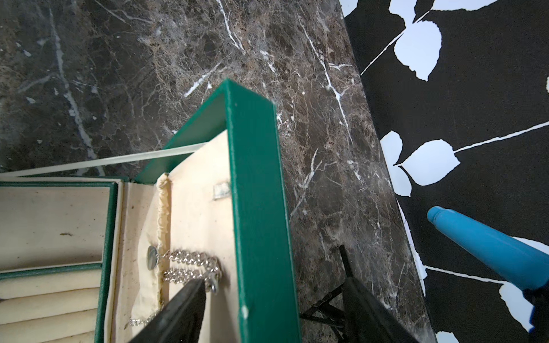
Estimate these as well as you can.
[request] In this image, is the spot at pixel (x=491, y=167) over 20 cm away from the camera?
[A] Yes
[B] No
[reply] [A]
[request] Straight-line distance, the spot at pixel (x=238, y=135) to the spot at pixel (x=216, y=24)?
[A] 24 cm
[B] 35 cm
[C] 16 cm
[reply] [B]
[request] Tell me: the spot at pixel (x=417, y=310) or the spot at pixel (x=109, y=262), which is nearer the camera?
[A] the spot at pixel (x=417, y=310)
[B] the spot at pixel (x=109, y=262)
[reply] [B]
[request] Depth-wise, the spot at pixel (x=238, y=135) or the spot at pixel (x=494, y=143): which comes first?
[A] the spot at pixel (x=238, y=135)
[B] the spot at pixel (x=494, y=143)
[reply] [A]
